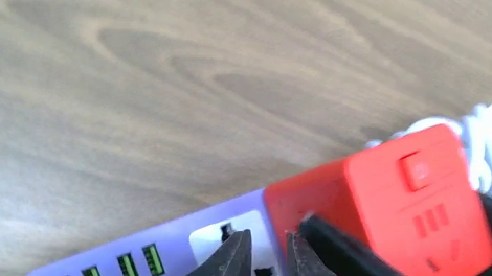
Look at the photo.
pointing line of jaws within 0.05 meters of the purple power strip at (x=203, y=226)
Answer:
Yep
